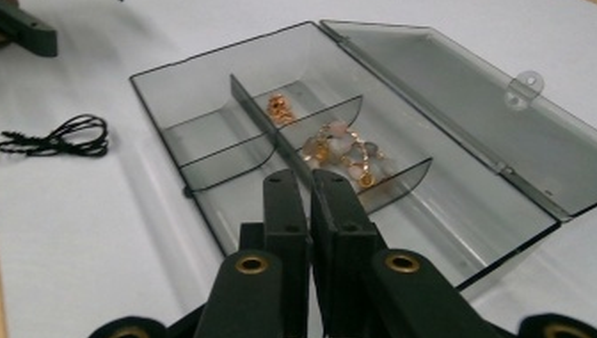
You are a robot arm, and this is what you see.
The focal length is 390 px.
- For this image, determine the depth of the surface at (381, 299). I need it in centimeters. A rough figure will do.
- 6 cm from the camera.
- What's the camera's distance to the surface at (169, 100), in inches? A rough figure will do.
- Maybe 9 in.
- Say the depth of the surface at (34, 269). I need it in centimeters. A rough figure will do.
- 18 cm.
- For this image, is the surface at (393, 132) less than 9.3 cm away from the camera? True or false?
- false
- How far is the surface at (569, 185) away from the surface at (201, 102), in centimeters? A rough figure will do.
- 22 cm or so.
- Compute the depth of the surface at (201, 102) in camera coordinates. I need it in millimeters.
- Close to 246 mm.
